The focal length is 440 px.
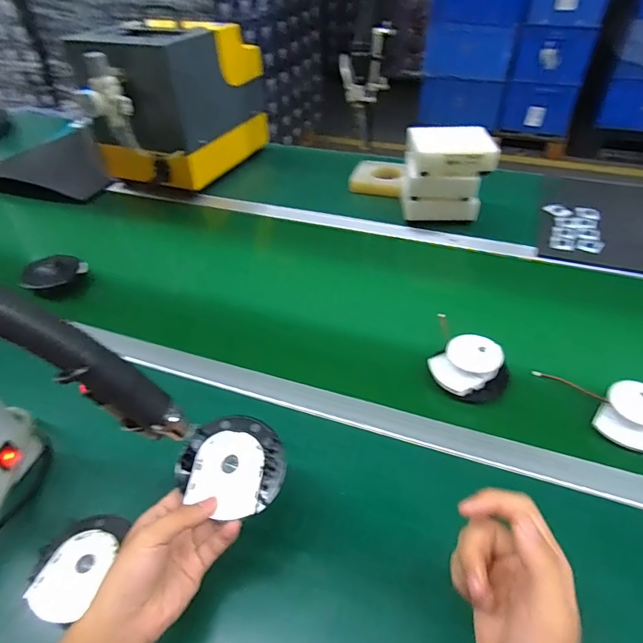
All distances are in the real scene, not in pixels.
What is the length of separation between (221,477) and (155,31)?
96.8 centimetres

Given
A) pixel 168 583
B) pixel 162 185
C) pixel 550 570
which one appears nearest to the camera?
pixel 550 570

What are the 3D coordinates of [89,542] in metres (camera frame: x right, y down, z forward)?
(-0.229, 0.219, 0.426)

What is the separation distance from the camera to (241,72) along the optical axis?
1.021 meters

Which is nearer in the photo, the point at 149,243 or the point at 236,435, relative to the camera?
the point at 236,435

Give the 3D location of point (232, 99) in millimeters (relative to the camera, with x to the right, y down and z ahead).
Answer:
(-197, -490, 1035)

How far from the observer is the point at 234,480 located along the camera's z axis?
1.285 feet

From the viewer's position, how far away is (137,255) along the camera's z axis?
1243 mm

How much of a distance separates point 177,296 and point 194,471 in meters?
1.003

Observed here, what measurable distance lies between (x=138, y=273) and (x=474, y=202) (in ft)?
3.014

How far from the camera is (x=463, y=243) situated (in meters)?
0.847

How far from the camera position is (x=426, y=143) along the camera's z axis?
833 millimetres

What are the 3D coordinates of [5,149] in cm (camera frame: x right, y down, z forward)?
(-92.7, -50.0, 136.1)

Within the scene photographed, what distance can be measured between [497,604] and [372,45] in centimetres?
98.9

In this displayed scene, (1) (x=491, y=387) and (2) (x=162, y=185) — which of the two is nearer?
(1) (x=491, y=387)

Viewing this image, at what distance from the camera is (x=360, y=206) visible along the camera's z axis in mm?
1037

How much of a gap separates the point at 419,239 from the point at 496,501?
672 millimetres

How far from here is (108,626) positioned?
1.018 feet

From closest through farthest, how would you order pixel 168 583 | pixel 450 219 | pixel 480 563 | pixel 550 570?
pixel 550 570 < pixel 480 563 < pixel 168 583 < pixel 450 219

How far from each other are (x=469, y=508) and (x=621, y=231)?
3.033 ft

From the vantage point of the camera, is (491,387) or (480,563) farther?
(491,387)

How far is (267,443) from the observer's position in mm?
412

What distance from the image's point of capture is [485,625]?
0.292 m
